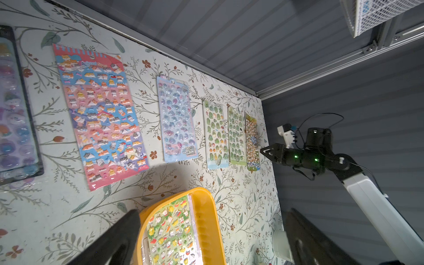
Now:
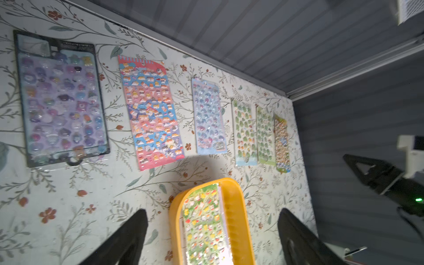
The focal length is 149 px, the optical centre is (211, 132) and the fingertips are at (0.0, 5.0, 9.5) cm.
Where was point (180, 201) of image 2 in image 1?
[144, 221]
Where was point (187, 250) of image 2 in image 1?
out of view
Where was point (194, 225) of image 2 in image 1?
[162, 244]
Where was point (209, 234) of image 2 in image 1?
[178, 249]
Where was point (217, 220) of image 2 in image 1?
[188, 233]
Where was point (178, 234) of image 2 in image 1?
[142, 258]
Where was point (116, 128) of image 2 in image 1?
[53, 141]
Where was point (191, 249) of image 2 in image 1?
out of view
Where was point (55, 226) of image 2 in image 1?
out of view
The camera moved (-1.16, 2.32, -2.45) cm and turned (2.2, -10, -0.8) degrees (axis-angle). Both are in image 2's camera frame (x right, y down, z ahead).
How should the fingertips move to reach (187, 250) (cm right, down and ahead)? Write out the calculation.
Same point in image 1: out of view, so can't triangulate
Estimated depth ≈ 27.4 cm
Right of the camera ≈ -4.5 cm
Down from the camera ≈ 20.4 cm
From the fingertips = (right, down, depth) - fingertips = (-4.5, 20.4, 27.4) - (0.0, 5.0, 9.5) = (-4.5, 15.4, 17.9) cm
Is that point where the fingertips would close? no
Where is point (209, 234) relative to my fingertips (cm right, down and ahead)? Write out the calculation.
Same point in image 1: (178, 249)
Lens distortion: small
Without the rotation = (178, 249) rotated by (-2.2, 10, 0.8) degrees = (202, 255)
Parallax in y = 255 - 234 = 21 px
Pixels from centre = 255 - 132 = 123 px
Depth = (focal length × move down - pixels from centre × move ahead) / parallax = (149 × 2.32 - 123 × (-2.45)) / 21 = (345.68 - (-301.35)) / 21 = 647.03 / 21 = 30.8 cm
Right of the camera ≈ -0.6 cm
Down from the camera ≈ 19.8 cm
From the fingertips = (right, down, depth) - fingertips = (-0.6, 19.8, 30.8) - (0.0, 5.0, 9.5) = (-0.6, 14.8, 21.3) cm
Is that point where the fingertips would close? no
